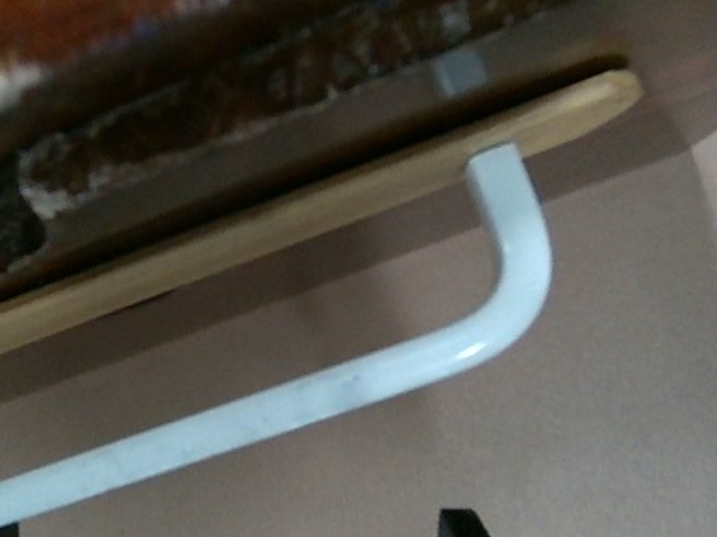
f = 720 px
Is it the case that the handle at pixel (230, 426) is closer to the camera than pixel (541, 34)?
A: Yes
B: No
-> B: No
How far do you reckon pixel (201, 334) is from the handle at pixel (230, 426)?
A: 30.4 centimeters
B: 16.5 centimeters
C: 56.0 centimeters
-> B: 16.5 centimeters
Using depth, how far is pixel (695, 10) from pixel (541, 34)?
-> 2.6 centimeters
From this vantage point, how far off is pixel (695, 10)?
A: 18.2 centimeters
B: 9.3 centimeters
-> B: 9.3 centimeters
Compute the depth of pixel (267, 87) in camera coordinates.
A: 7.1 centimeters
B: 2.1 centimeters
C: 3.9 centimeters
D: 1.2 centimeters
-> A: 7.1 centimeters
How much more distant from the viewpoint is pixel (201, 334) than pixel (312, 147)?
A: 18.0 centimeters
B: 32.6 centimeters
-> A: 18.0 centimeters
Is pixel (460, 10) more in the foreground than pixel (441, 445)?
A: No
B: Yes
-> B: Yes
